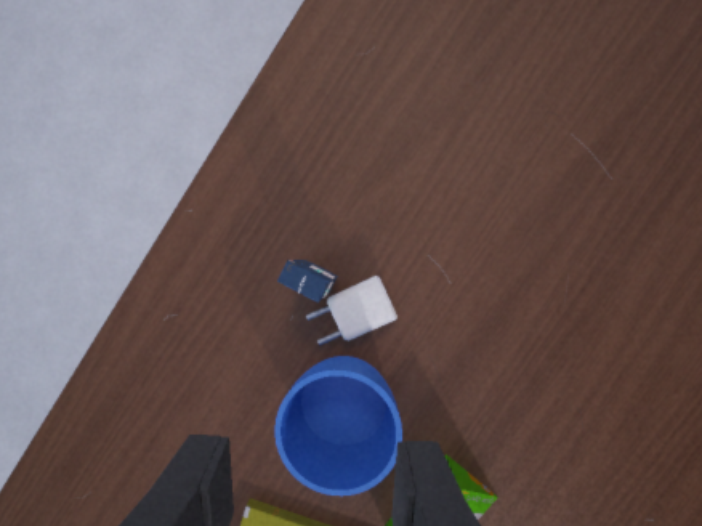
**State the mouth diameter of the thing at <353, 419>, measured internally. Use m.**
Roughly 0.07 meters

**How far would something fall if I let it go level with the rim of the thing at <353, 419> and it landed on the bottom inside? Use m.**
Roughly 0.05 meters

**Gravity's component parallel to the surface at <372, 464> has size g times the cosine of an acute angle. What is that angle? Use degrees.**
Roughly 3°

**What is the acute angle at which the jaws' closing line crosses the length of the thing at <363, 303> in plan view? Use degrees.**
Roughly 26°

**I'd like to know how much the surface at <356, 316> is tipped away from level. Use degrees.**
Roughly 0°

